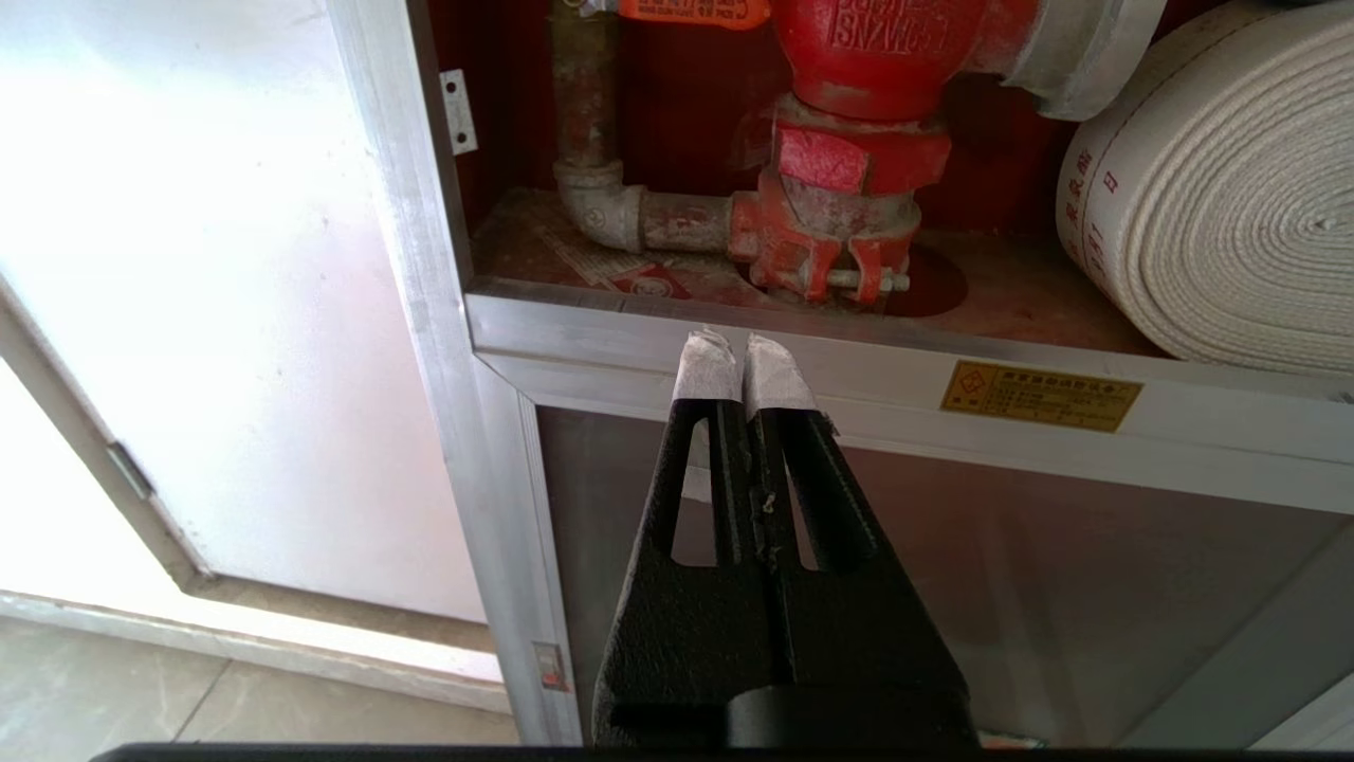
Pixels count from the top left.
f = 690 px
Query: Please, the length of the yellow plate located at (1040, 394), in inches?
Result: roughly 3.6 inches
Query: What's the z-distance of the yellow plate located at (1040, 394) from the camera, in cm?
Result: roughly 35.2 centimetres
